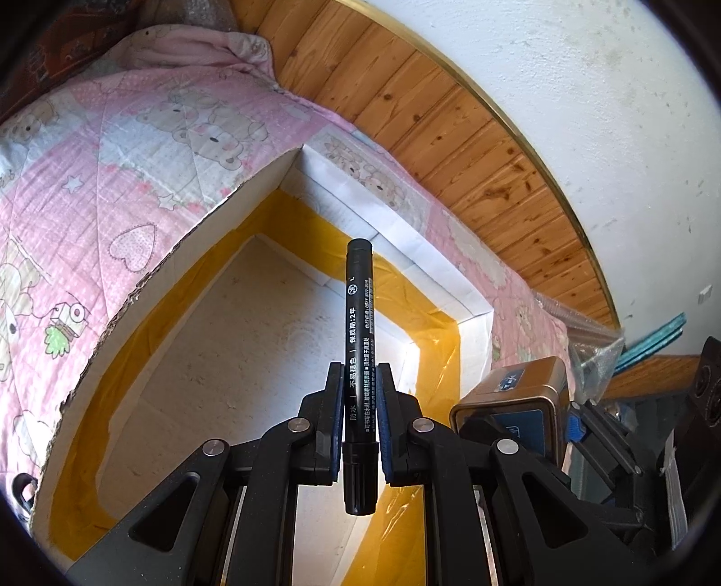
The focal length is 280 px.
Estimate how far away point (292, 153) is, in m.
0.176
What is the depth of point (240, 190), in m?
0.134
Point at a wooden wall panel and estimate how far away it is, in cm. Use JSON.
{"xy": [451, 126], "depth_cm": 43.4}
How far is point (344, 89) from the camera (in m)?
0.416
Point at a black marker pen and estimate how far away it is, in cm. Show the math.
Position in the image: (358, 316)
Edge pixels: (344, 377), (375, 377)
Apparent size = 375 - 344 = 31 px
Actual size ≈ 1.3 cm
Depth = focal length × actual size / apparent size = 280 × 1.3 / 31 = 11.7 cm
